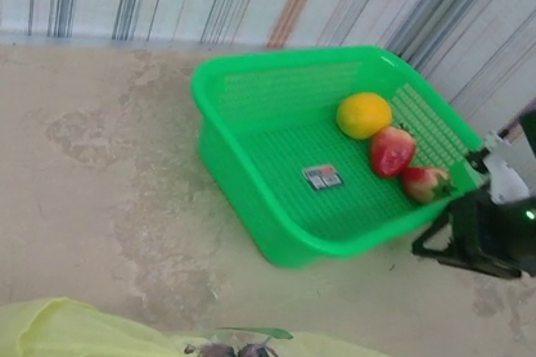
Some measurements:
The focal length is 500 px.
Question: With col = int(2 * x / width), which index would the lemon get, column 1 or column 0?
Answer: Column 1

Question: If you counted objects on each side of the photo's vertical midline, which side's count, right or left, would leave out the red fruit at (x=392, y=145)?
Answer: Left

